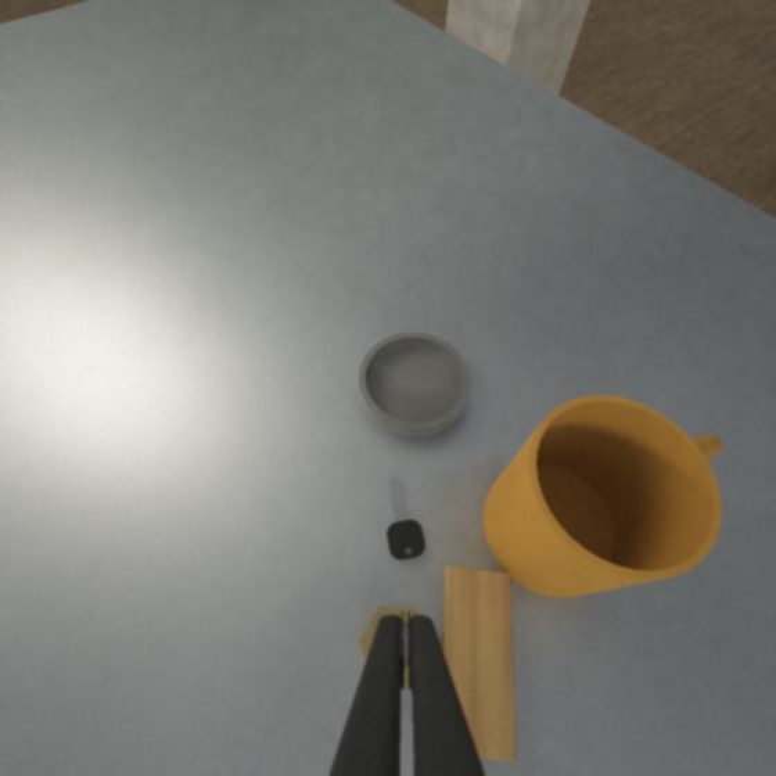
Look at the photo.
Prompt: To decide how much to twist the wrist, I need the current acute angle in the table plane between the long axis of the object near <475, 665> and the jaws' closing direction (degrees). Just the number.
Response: 84

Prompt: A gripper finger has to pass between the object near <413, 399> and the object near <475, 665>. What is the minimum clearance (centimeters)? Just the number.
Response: 7.9

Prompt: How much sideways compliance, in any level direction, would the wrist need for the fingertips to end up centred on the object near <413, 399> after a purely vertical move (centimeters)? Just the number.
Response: 14.7

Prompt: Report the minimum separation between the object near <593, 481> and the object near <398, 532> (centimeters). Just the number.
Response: 3.6

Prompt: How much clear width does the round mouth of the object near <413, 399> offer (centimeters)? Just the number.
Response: 6.5

